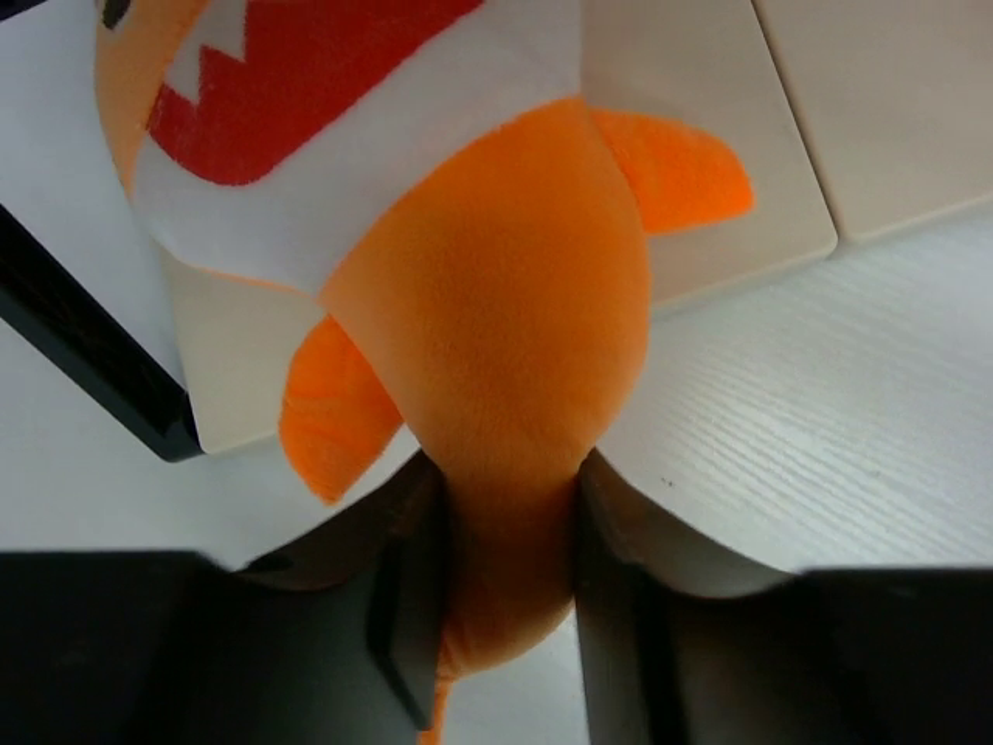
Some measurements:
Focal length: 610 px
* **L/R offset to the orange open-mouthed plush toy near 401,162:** 21 millimeters to the left
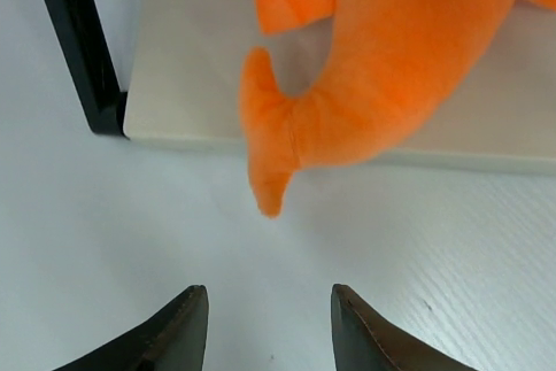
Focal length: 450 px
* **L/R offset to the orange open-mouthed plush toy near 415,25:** 51 millimeters to the right
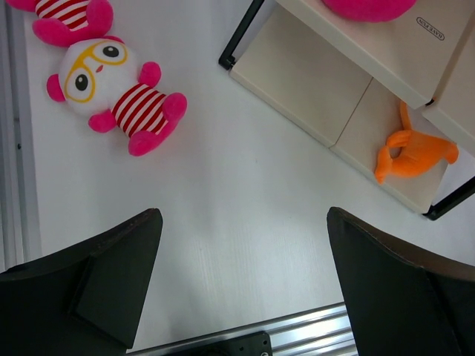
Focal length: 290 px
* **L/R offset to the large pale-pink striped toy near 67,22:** 260 millimeters to the left
